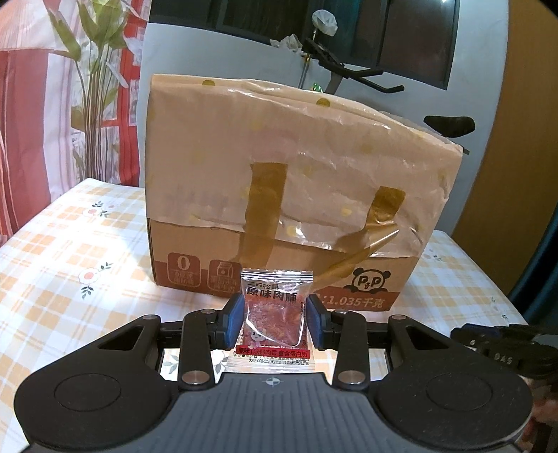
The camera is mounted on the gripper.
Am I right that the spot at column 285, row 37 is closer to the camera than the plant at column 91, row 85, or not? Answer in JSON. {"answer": false}
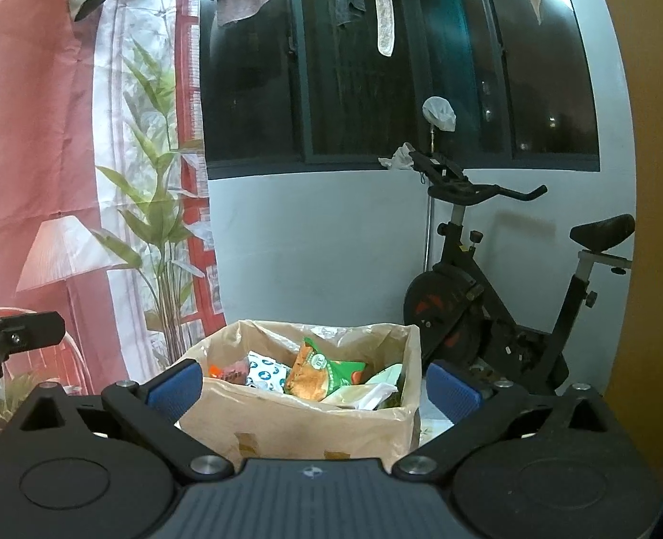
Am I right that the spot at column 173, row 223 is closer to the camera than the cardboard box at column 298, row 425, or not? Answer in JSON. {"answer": false}
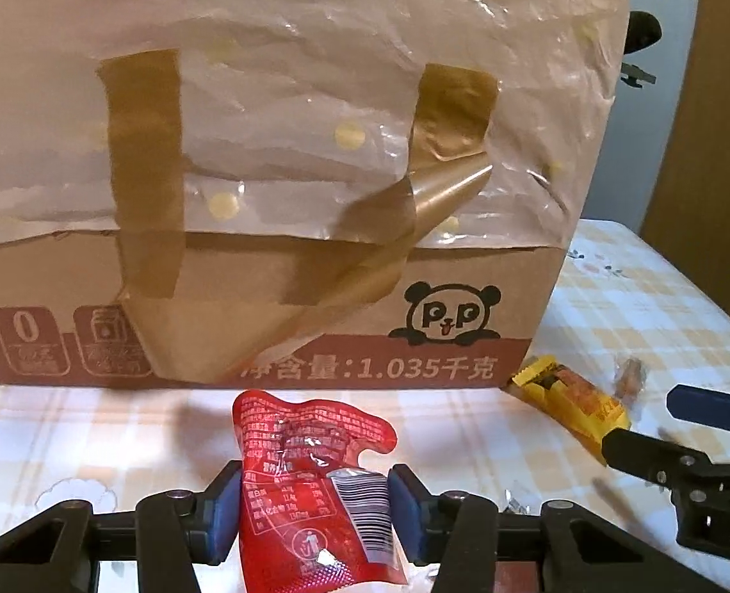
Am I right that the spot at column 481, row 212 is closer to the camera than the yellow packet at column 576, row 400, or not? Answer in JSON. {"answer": true}
